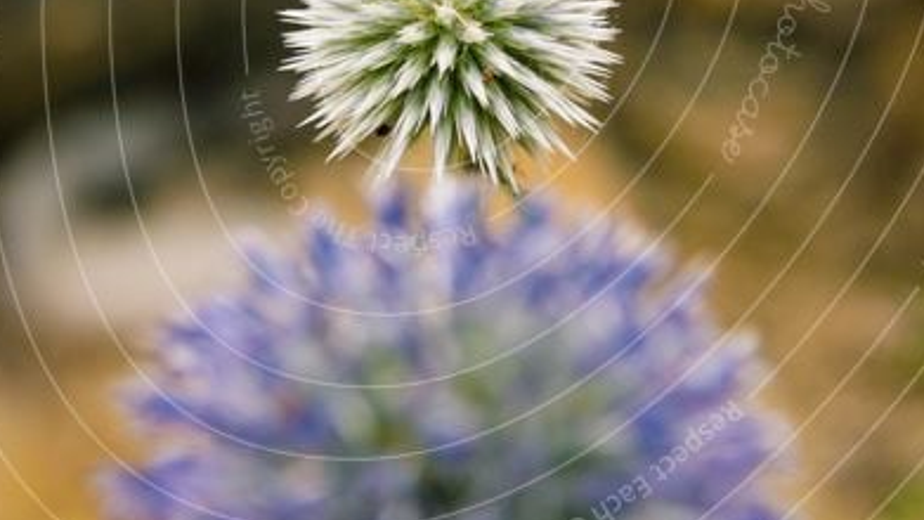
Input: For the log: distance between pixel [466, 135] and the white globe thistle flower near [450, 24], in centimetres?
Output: 0.9
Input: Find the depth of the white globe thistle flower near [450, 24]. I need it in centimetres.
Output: 19.7
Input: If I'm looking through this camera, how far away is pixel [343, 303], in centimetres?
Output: 18.8
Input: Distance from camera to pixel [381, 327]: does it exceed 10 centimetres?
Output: yep
